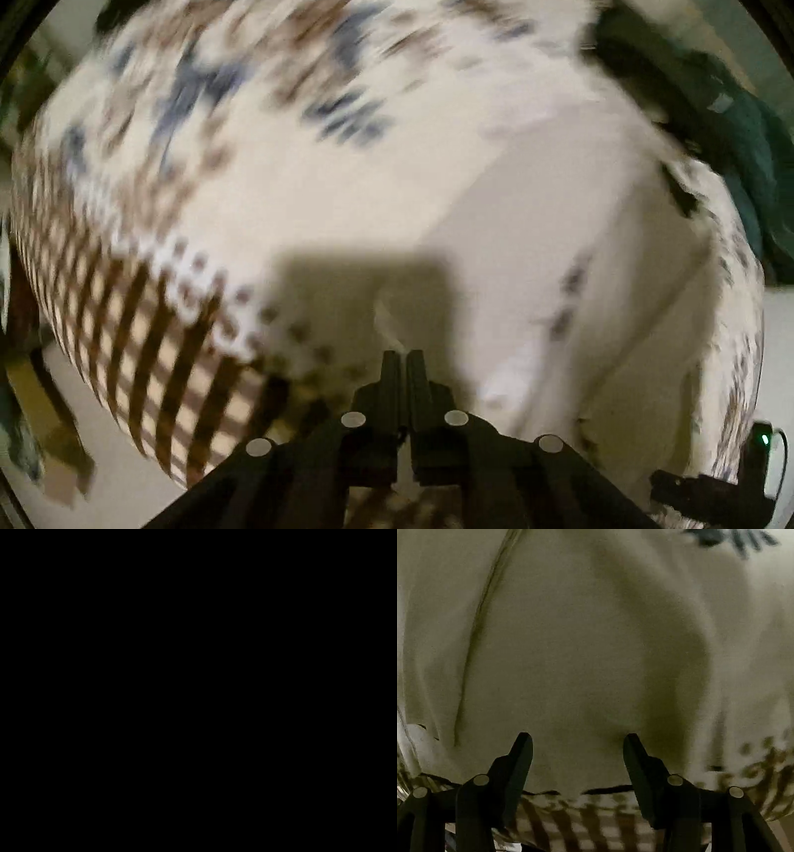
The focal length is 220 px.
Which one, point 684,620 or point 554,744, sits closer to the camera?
point 684,620

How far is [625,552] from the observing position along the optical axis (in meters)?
0.095

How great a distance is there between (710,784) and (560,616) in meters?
0.150

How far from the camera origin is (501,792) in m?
0.073

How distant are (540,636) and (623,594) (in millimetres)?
54

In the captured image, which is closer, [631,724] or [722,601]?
[722,601]

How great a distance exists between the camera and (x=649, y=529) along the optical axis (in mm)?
87

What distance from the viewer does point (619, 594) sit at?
10.6 cm

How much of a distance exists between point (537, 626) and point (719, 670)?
0.107 metres

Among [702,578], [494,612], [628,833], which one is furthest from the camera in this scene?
[628,833]

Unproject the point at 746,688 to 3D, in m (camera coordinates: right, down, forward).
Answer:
(0.090, 0.000, 0.105)

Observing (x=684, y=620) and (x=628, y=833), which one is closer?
(x=684, y=620)

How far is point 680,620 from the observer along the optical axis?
103 mm

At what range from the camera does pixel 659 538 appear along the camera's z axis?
0.290ft

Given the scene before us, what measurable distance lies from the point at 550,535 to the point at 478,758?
18.4 cm

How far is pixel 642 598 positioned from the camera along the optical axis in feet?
0.342

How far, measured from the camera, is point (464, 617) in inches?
4.92

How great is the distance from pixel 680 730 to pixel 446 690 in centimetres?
17.6

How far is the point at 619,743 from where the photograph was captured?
136 millimetres

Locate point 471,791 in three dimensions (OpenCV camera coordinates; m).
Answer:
(-0.047, 0.040, 0.068)

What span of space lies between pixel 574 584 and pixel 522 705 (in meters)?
0.085

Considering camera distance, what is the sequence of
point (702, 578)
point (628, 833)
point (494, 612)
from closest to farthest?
point (702, 578)
point (494, 612)
point (628, 833)

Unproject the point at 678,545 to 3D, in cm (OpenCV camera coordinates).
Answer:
(4.5, -7.3, 8.8)
